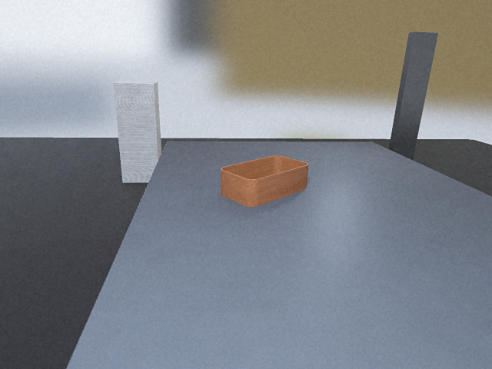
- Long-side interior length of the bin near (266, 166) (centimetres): 20.6
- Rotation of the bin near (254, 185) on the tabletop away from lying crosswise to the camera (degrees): 44
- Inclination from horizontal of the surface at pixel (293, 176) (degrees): 90
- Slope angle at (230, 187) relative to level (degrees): 90
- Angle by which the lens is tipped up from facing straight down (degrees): 71
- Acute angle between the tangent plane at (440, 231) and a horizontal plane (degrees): 0
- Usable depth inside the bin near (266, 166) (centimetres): 5.9
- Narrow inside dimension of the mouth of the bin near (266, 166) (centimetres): 11.0
